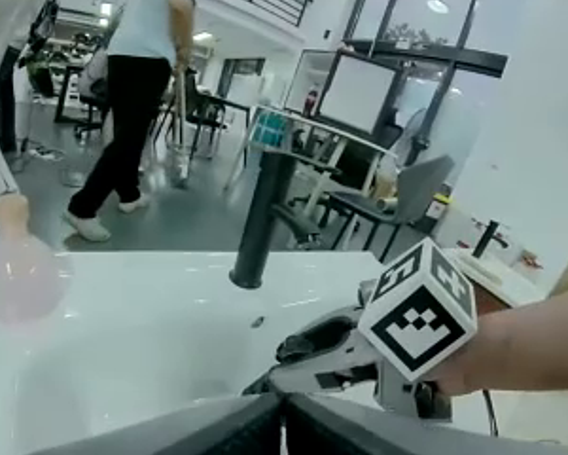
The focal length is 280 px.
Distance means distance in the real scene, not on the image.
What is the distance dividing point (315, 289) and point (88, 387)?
338mm

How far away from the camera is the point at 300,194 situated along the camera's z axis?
284.5 cm

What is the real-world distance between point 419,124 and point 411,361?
4689 millimetres

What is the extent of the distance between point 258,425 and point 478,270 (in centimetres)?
112.8

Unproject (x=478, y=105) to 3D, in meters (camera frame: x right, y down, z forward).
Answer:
(2.718, -1.772, 3.494)

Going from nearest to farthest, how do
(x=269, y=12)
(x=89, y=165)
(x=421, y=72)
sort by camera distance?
(x=89, y=165), (x=421, y=72), (x=269, y=12)

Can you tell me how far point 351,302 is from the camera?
452mm

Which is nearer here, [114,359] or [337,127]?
[114,359]

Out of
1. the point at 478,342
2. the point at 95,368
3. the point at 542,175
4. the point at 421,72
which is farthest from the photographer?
the point at 421,72

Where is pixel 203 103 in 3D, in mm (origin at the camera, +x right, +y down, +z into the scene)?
(-875, -1375, 2994)

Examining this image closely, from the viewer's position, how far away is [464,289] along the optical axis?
0.694ft

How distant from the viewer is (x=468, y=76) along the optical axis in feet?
11.772

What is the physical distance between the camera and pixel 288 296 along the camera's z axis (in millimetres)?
408

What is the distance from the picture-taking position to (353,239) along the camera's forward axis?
90.45 inches

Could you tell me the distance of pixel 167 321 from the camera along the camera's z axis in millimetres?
290

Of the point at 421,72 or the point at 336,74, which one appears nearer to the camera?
the point at 336,74

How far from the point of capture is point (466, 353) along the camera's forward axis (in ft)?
0.653

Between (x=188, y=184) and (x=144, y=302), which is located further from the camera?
(x=188, y=184)

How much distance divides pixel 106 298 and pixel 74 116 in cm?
400.4

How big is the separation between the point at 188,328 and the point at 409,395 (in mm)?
237

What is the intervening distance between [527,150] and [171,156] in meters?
4.157

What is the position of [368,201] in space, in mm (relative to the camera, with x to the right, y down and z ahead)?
(485, -151, 1624)

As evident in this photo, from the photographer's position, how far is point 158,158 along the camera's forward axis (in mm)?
2728
